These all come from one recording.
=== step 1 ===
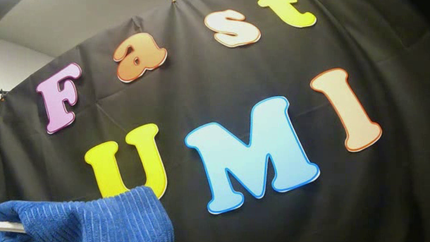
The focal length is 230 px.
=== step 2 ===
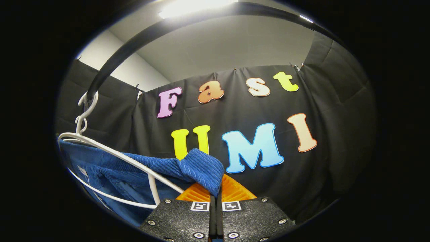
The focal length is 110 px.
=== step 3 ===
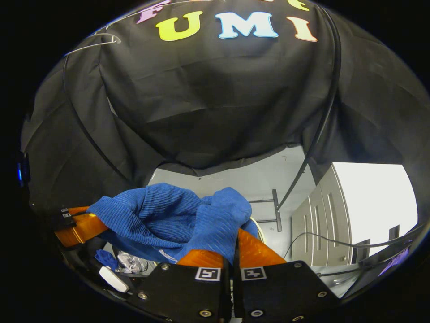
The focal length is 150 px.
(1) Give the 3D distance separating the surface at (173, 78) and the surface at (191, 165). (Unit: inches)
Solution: 26.0 inches.
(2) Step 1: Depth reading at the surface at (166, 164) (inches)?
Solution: 26.5 inches.
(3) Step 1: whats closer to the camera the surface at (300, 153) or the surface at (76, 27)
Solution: The surface at (300, 153).
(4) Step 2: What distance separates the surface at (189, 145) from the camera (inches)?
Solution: 27.3 inches.
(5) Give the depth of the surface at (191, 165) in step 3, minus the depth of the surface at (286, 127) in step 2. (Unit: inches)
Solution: 17.6 inches.
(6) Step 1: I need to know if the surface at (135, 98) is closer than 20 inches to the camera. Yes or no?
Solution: No.
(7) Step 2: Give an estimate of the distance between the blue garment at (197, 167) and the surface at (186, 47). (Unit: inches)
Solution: 94.9 inches.
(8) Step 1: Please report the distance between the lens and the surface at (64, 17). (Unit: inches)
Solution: 73.9 inches.
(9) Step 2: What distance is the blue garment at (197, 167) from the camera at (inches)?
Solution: 4.6 inches.
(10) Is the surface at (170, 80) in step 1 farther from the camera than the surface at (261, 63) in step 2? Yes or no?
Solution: No.
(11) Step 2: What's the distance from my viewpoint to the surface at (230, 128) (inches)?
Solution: 26.6 inches.
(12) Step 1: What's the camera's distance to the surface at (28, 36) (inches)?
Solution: 70.2 inches.
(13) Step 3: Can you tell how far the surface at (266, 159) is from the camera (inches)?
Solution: 40.6 inches.
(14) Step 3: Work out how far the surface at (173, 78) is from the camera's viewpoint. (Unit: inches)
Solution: 25.4 inches.
